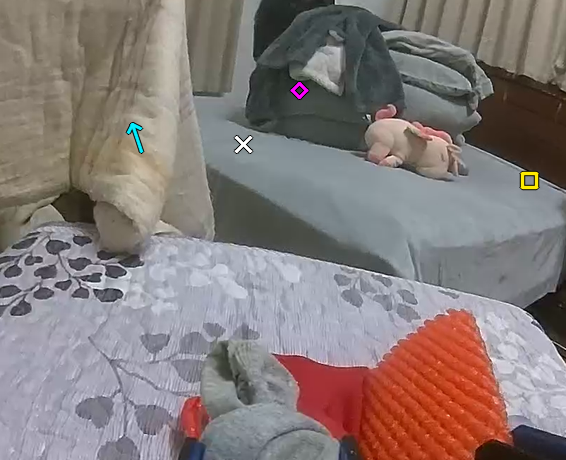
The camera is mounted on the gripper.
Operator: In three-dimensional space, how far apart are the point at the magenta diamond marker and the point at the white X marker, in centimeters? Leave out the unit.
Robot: 41.6
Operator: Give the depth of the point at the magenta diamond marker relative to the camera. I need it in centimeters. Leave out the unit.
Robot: 143.4
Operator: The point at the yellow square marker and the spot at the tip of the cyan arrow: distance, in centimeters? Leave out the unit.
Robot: 193.3
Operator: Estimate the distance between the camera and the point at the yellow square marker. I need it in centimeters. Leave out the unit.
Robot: 181.4
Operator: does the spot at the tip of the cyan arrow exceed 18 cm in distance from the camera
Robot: yes
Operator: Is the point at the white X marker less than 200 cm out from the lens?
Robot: yes
